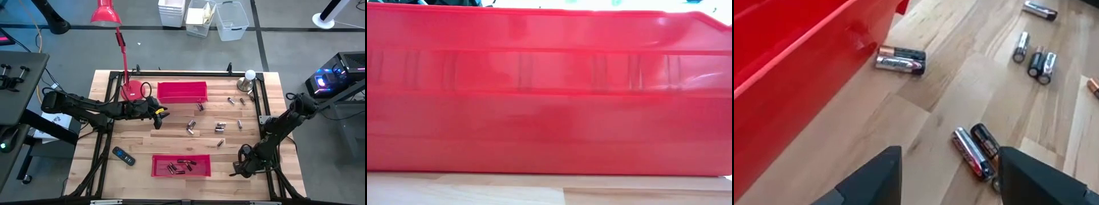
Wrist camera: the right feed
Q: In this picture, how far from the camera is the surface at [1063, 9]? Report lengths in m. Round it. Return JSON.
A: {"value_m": 0.51}
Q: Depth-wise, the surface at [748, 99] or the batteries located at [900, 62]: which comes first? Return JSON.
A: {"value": "surface at [748, 99]"}
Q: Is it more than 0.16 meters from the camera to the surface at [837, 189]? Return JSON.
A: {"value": false}
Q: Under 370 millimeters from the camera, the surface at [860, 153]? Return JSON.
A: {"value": true}
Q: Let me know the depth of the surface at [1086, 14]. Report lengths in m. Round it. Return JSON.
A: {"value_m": 0.51}
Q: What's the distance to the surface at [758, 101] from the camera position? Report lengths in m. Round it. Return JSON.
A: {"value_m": 0.18}
